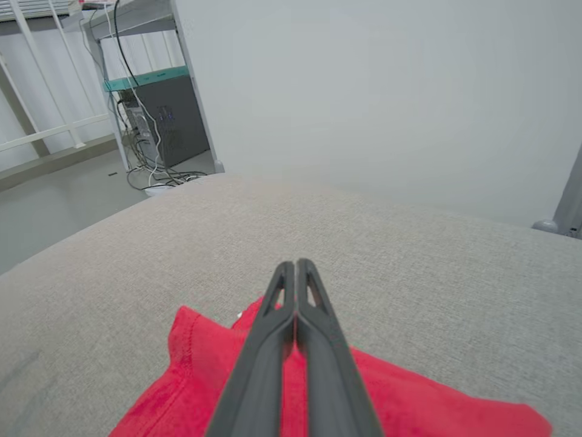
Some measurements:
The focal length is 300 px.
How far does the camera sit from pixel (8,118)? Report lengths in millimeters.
1571 millimeters
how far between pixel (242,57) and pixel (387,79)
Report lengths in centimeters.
38.8 centimeters
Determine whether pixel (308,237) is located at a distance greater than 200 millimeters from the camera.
Yes
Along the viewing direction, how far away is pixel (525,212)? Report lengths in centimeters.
56.0 centimeters
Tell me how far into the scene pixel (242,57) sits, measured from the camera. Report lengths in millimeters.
768 millimeters
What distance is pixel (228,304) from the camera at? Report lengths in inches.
10.9 inches
